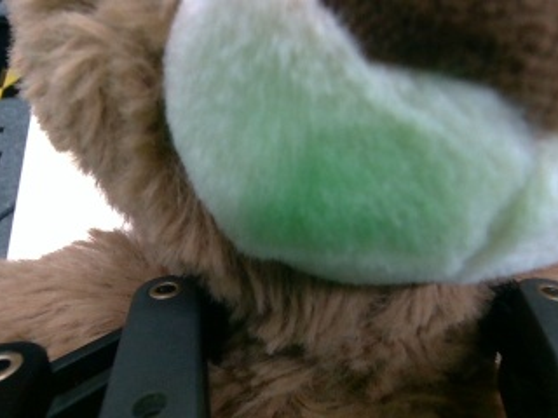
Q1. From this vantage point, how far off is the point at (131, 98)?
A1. 6.2 centimetres

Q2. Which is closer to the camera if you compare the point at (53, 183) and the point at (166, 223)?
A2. the point at (166, 223)

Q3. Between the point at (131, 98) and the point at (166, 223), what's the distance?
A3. 2.2 centimetres

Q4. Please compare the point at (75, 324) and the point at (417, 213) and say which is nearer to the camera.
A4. the point at (417, 213)

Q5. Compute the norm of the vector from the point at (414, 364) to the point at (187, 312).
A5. 4.3 centimetres

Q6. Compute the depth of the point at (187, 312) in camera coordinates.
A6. 6.8 centimetres

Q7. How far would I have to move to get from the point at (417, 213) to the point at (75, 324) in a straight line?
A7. 7.4 centimetres

